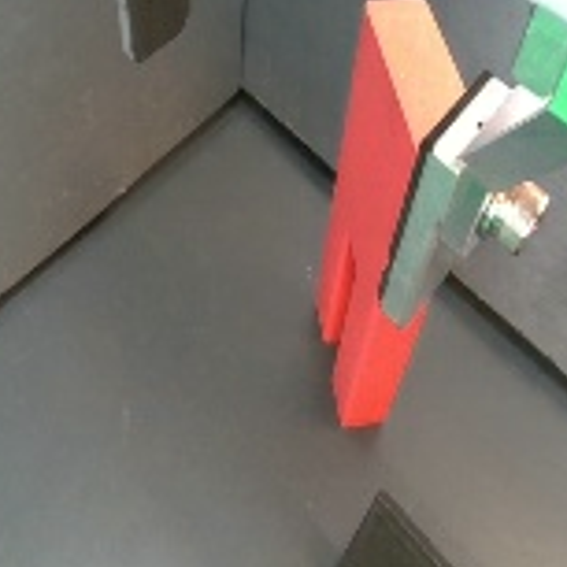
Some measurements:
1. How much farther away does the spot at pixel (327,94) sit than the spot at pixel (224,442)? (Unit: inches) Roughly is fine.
Roughly 3 inches.
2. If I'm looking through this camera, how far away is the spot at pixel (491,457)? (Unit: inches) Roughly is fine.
Roughly 12 inches.
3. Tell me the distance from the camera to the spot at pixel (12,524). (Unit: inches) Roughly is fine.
Roughly 11 inches.
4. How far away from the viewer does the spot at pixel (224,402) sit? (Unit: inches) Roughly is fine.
Roughly 12 inches.
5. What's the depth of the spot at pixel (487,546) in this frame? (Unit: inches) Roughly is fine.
Roughly 11 inches.
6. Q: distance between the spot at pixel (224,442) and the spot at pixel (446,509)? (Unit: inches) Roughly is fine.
Roughly 4 inches.
